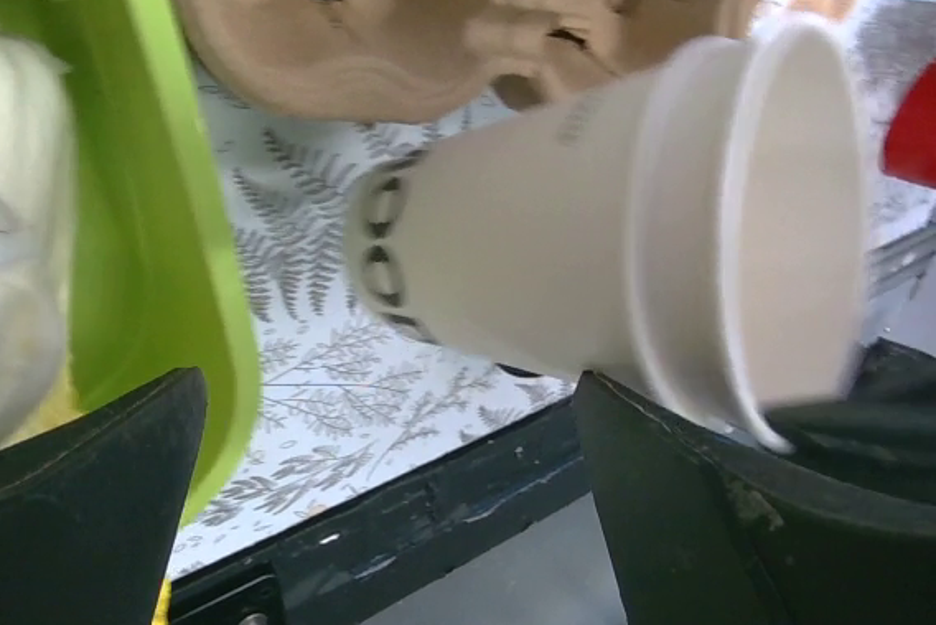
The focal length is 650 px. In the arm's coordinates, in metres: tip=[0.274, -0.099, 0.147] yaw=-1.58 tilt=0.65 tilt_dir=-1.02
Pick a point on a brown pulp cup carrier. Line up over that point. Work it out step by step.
Brown pulp cup carrier: pixel (330, 12)
Going straight down, the gripper lands at: (203, 199)
Error right in the picture ≈ 0.039 m
Error up in the picture ≈ 0.067 m
Picture right, in the arm's axes = (cos(yaw), sin(yaw)) = (cos(-1.58), sin(-1.58)) = (-0.009, -1.000)
Picture up, in the arm's axes = (-sin(yaw), cos(yaw)) = (1.000, -0.009)
Move = error right × picture right + error up × picture up = 0.039 × (-0.009, -1.000) + 0.067 × (1.000, -0.009) = (0.067, -0.040) m
Target = tip + move = (0.274, -0.099) + (0.067, -0.040) = (0.341, -0.139) m
Length of the move = √(0.067² + (-0.040)²) = 0.078 m
Already lined up (within 0.02 m)? 0.078 ≥ 0.02, so no
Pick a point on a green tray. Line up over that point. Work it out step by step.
Green tray: pixel (157, 292)
Going straight down, the gripper lands at: (203, 199)
Error right in the picture ≈ -0.027 m
Error up in the picture ≈ -0.022 m
Picture right, in the arm's axes = (cos(yaw), sin(yaw)) = (cos(-1.58), sin(-1.58)) = (-0.009, -1.000)
Picture up, in the arm's axes = (-sin(yaw), cos(yaw)) = (1.000, -0.009)
Move = error right × picture right + error up × picture up = -0.027 × (-0.009, -1.000) + (-0.022) × (1.000, -0.009) = (-0.022, 0.027) m
Target = tip + move = (0.274, -0.099) + (-0.022, 0.027) = (0.252, -0.072) m
Length of the move = √((-0.022)² + 0.027²) = 0.035 m
Already lined up (within 0.02 m)? 0.035 ≥ 0.02, so no
